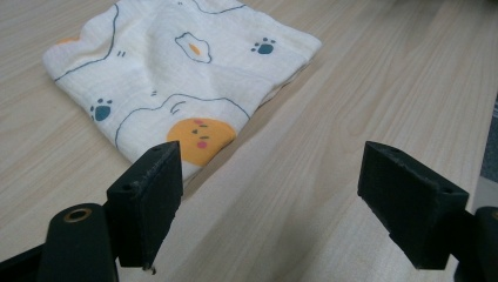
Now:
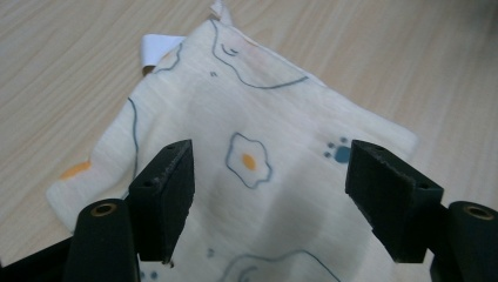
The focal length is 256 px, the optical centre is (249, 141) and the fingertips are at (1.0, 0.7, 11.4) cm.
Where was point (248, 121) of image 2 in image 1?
[200, 30]
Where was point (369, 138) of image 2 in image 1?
[285, 41]
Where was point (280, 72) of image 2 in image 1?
[227, 2]
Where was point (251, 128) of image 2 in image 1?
[201, 34]
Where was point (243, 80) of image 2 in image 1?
[201, 9]
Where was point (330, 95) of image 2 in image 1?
[259, 14]
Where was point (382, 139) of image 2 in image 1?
[293, 41]
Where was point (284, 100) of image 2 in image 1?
[228, 19]
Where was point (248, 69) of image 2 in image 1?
[205, 3]
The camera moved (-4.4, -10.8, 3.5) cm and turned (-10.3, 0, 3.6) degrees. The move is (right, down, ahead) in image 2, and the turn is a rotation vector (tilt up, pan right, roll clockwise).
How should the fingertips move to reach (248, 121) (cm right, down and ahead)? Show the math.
In image 1: (200, 30)
Lens distortion: small
Without the rotation = (200, 30) rotated by (10.3, 0, -3.6) degrees = (186, -26)
Disparity in y = -26 - 121 = -147 px
Pixels from centre = -26 - 141 = -167 px
Depth = (focal length * move down - pixels from centre * move ahead) / disparity = (256 * (-10.8) - (-167) * 3.5) / (-147) = (-2764.8 - (-584.5)) / (-147) = -2180.3 / (-147) = 14.8 cm
Right of the camera = (x - centre x) * depth / focal length = (248 - 249) * 14.8 / 256 = -0.1 cm
Down from the camera = (y - centre y) * depth / focal length = (121 - 141) * 14.8 / 256 = -1.2 cm
Offset = (right, down, depth) - fingertips = (-0.1, -1.2, 14.8) - (1.0, 0.7, 11.4) = (-1.1, -1.9, 3.4) cm
Is that point where the fingertips would close? no
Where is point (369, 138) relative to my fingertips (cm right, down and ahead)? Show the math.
In image 1: (285, 41)
Lens distortion: small
Without the rotation = (285, 41) rotated by (10.3, 0, -3.6) degrees = (280, -19)
Disparity in y = -19 - 138 = -157 px
Pixels from centre = -19 - 141 = -160 px
Depth = (focal length * move down - pixels from centre * move ahead) / disparity = (256 * (-10.8) - (-160) * 3.5) / (-157) = (-2764.8 - (-560)) / (-157) = -2204.8 / (-157) = 14.0 cm
Right of the camera = (x - centre x) * depth / focal length = (369 - 249) * 14.0 / 256 = 6.6 cm
Down from the camera = (y - centre y) * depth / focal length = (138 - 141) * 14.0 / 256 = -0.2 cm
Offset = (right, down, depth) - fingertips = (6.6, -0.2, 14.0) - (1.0, 0.7, 11.4) = (5.6, -0.9, 2.6) cm
Is that point where the fingertips would close? no
